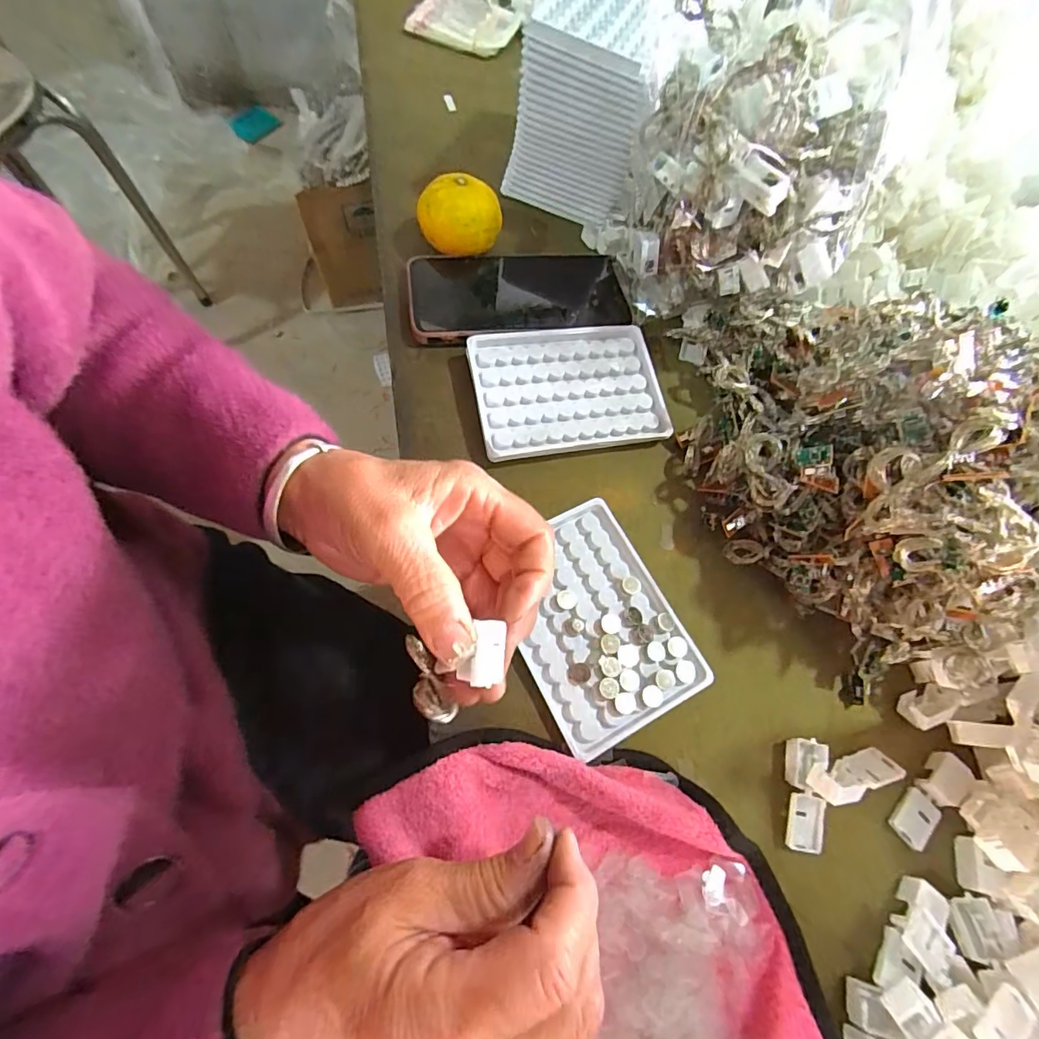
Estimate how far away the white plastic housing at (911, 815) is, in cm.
27.7
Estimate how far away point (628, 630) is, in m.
0.29
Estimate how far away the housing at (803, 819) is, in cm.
26.9
